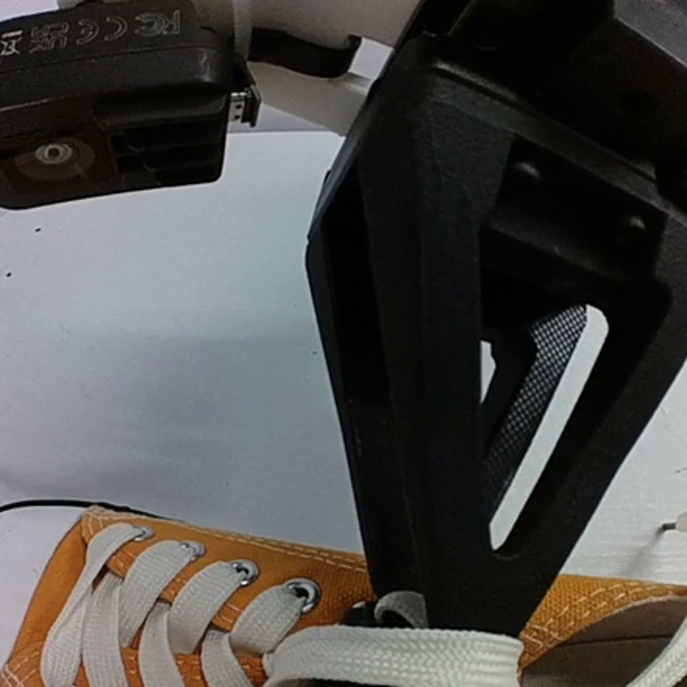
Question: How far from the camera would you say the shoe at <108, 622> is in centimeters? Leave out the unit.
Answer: 10.1

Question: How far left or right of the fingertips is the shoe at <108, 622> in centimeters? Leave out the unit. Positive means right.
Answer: -6.4

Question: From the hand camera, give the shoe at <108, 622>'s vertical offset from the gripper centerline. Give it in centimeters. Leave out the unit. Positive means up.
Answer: -1.3

